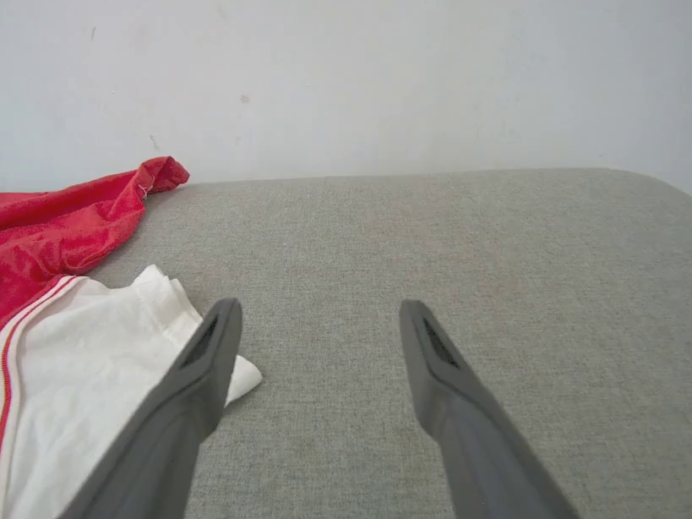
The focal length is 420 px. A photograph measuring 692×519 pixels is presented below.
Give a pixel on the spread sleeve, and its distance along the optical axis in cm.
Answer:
[96, 386], 19.6 cm

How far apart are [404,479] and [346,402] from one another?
0.045 metres

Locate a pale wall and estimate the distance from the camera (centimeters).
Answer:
(324, 57), 46.6 centimeters

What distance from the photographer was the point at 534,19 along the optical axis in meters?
0.443

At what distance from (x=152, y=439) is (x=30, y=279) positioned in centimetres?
24.9

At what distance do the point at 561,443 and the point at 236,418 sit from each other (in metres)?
0.152

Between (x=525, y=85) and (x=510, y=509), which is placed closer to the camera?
(x=510, y=509)

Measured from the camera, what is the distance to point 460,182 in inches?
16.33

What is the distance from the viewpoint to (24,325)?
216 mm

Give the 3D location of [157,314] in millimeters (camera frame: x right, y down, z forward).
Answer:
(-110, 32, 234)

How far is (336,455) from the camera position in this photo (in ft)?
0.592

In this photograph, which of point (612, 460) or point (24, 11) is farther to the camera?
point (24, 11)

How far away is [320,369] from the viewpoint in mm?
217

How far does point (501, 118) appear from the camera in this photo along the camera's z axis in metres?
0.503

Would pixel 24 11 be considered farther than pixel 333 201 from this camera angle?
Yes

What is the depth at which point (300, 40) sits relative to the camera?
45.5cm

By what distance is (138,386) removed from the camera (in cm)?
19.7

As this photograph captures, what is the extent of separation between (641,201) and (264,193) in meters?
0.338

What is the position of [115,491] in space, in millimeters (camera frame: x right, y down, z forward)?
(-34, 34, 57)
